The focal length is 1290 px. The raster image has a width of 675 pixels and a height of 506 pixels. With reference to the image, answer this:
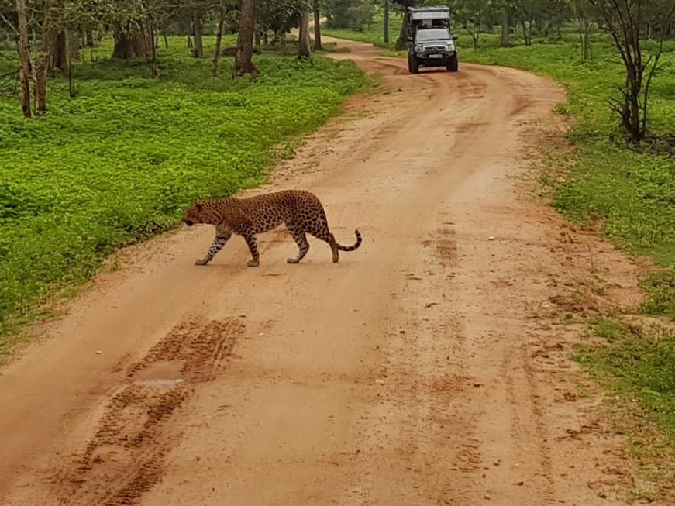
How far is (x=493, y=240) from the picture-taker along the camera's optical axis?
14776mm

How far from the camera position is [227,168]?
65.6 feet

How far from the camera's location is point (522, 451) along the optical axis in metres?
7.88

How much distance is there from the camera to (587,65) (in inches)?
1715

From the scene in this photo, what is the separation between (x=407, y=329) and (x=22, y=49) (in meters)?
17.6

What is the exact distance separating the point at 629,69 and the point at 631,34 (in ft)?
3.01

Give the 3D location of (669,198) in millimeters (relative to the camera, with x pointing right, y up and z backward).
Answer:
(4581, 750, -17512)

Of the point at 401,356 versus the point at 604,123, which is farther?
the point at 604,123

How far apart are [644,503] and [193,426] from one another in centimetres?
293

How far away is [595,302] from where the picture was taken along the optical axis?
11997mm

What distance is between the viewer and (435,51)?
43.2 m

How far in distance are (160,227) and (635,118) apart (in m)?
10.7

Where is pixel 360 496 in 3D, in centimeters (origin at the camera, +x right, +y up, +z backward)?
(13, -135, -715)

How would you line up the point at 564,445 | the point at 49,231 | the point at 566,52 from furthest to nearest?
1. the point at 566,52
2. the point at 49,231
3. the point at 564,445

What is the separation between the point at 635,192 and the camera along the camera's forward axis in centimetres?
1815

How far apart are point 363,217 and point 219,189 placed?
2989 mm

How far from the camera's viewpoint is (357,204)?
56.2 feet

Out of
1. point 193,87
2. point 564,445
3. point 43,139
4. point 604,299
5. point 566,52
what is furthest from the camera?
point 566,52

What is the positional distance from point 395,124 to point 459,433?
19250 mm

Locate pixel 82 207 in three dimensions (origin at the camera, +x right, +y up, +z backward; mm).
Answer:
(-3138, 565, -16167)

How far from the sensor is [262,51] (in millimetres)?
57073

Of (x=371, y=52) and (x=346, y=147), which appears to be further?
(x=371, y=52)

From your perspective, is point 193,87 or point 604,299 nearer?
point 604,299
